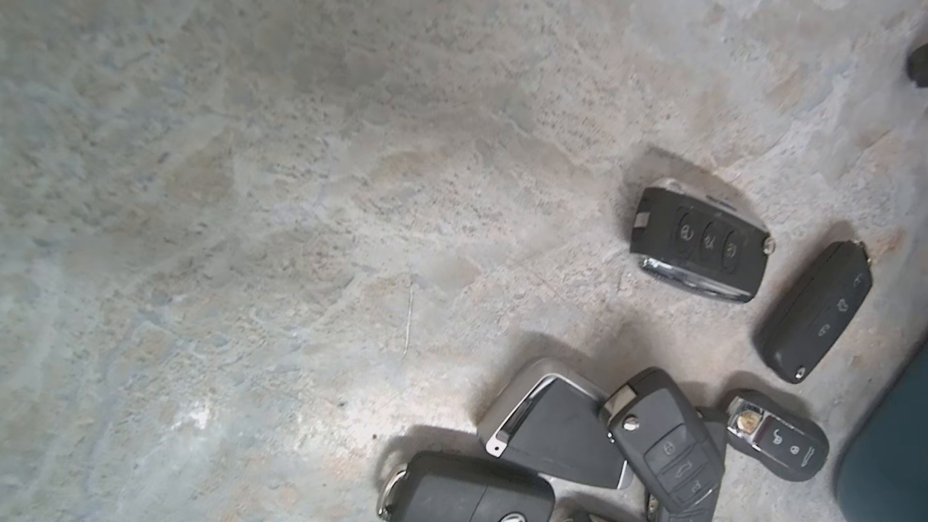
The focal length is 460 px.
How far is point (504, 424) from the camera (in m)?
0.17
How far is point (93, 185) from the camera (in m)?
0.12
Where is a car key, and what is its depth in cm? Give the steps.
Position in the image: (464, 505)
Endpoints: (382, 492), (549, 517)
Span in pixels = sqrt((549 - 382)^2 + (517 - 492)^2) = 169 px
Actual span ≈ 6.6 cm
Depth = focal length * actual span / span in pixels = 460 * 6.6 / 169 = 18.0 cm
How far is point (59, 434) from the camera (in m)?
0.13
